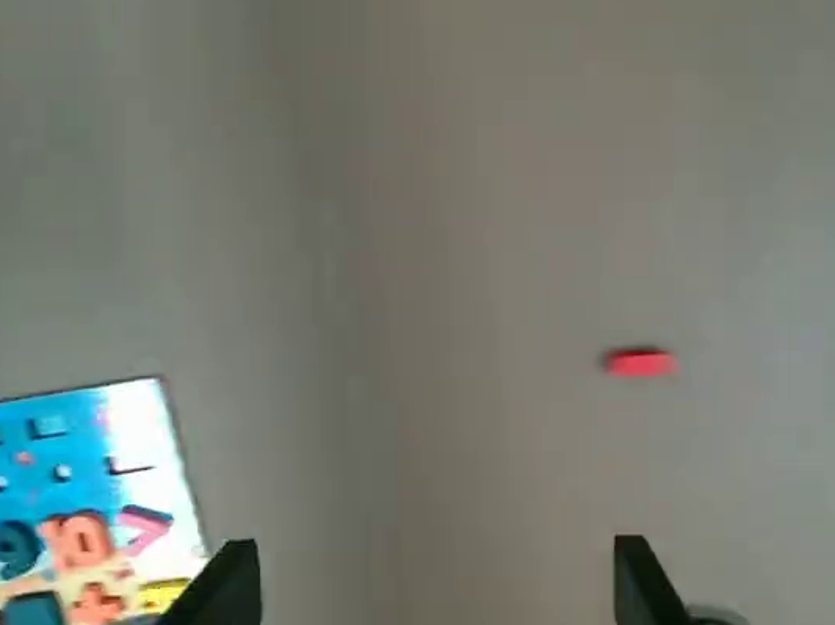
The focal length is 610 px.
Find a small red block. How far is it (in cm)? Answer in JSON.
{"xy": [632, 364], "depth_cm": 36.8}
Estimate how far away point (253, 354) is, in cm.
38.4
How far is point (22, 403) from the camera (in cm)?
39.2
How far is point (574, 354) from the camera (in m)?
0.38
